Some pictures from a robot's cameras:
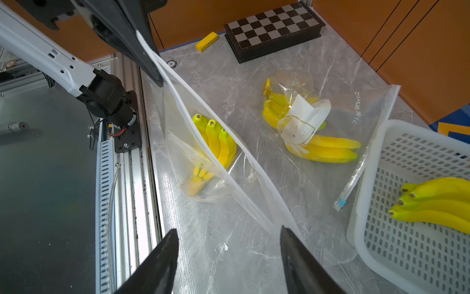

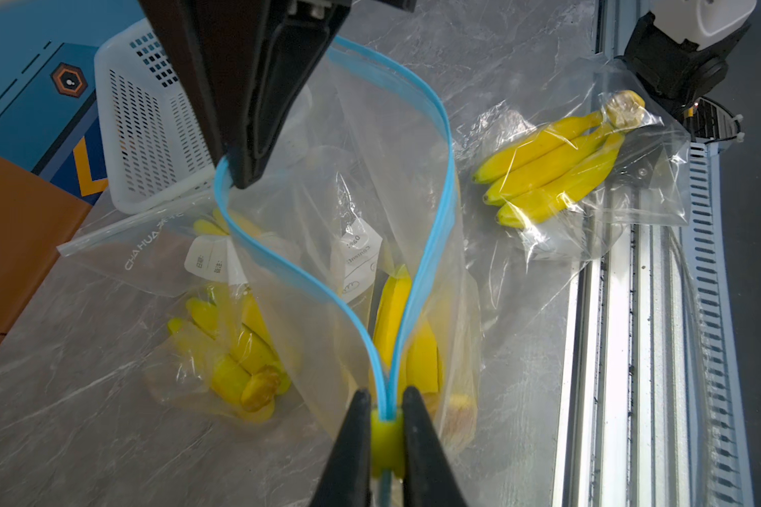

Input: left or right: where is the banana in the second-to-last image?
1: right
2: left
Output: 1
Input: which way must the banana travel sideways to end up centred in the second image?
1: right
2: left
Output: 2
